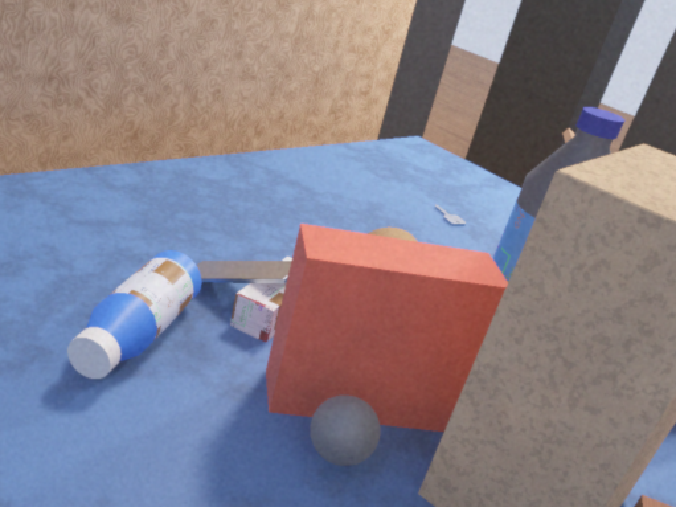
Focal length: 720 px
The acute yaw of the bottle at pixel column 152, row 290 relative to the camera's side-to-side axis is 76°.
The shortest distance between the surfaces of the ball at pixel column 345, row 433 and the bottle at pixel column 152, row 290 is 0.121 metres.
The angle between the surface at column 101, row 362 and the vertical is 0°.
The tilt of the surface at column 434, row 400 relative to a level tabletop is 90°.
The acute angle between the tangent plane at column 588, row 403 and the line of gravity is 0°.
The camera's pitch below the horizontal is 26°.
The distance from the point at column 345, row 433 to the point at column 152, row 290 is 0.168 metres.
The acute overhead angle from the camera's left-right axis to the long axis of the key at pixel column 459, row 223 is 62°.
